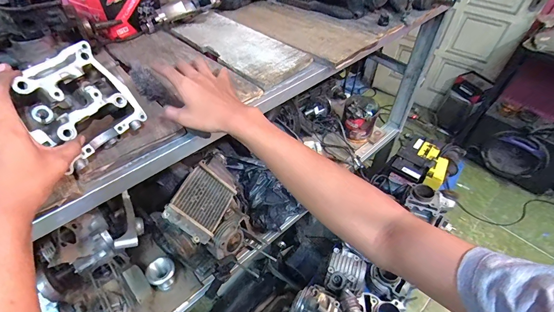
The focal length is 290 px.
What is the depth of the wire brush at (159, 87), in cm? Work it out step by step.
Edge pixels: (131, 66), (182, 106)
True span across the view ≈ 12.2 cm
Span in the image = √((182 - 131)² + (106 - 66)²) = 65 px
Depth = focal length × true span / span in the image = 290 × 12.2 / 65 = 54.4 cm
